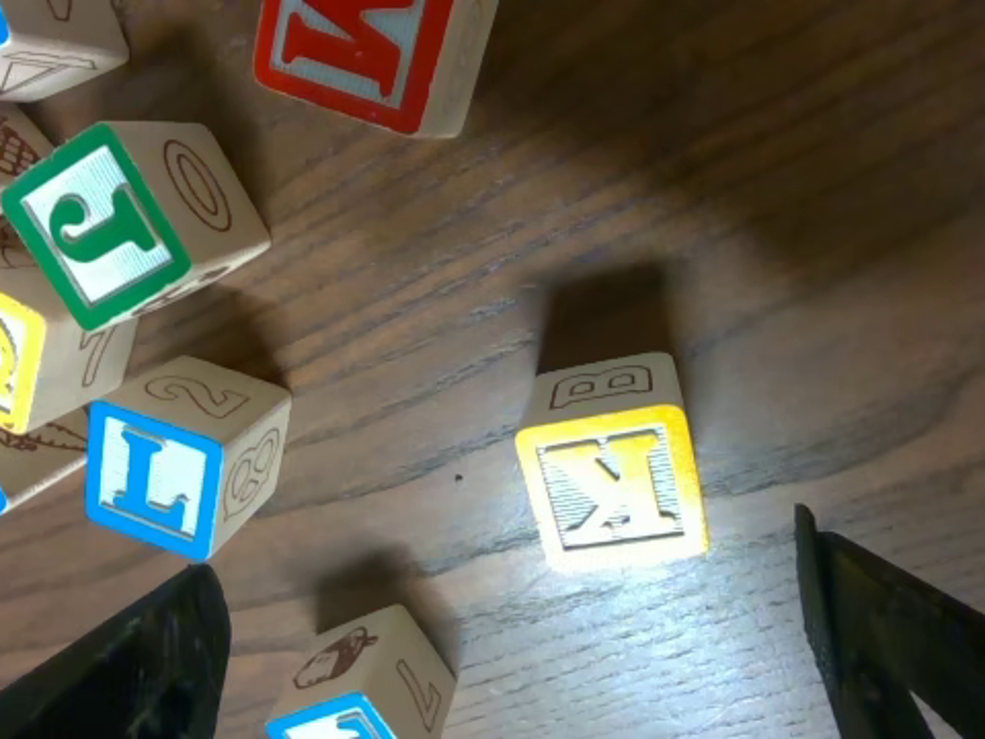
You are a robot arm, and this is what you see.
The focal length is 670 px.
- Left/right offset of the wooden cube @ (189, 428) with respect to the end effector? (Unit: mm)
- 61 mm left.
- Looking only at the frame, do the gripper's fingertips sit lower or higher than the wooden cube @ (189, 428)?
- Lower.
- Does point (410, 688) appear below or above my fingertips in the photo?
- Below.
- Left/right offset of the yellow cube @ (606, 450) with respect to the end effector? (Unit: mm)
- 19 mm right.
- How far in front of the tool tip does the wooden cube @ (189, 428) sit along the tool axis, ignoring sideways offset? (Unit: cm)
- 4.3 cm.
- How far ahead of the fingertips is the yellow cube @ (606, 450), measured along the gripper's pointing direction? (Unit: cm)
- 2.9 cm.
